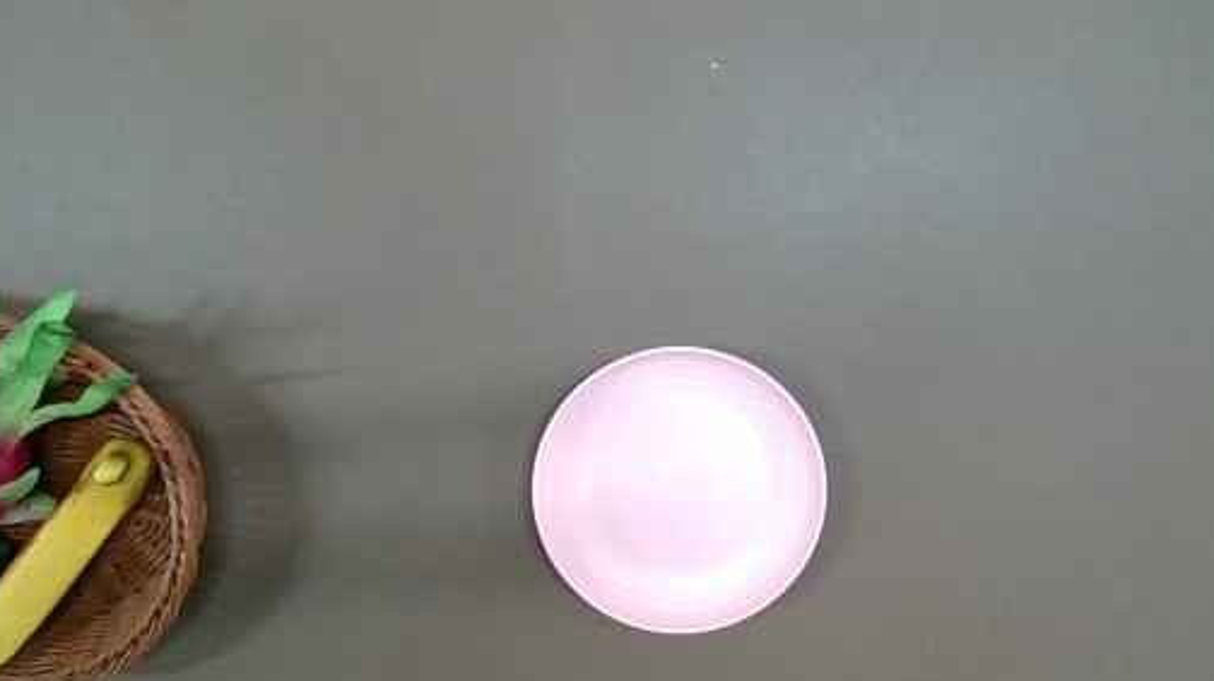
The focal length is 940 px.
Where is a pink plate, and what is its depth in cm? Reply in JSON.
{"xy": [678, 480], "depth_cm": 63.9}
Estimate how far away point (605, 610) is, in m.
0.636
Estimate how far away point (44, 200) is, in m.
0.614
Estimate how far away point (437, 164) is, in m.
0.615
